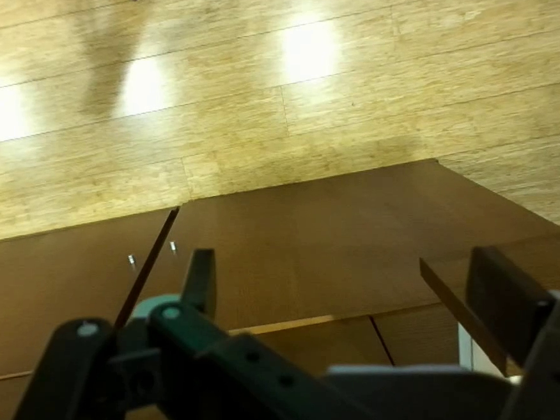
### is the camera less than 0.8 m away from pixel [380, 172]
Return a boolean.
false

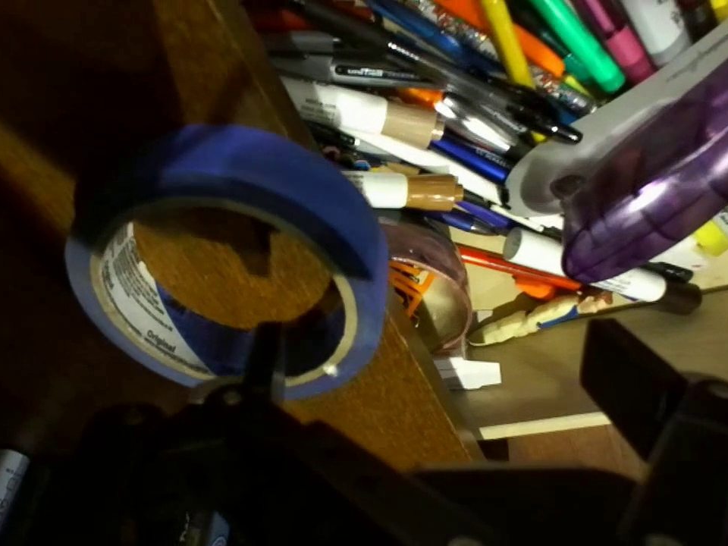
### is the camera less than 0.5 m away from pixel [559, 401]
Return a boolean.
true

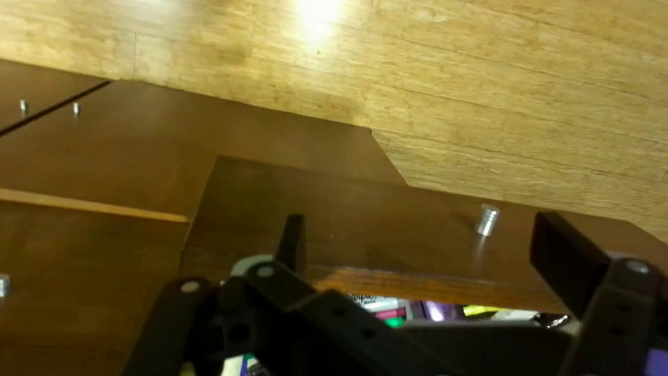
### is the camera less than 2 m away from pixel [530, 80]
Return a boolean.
true

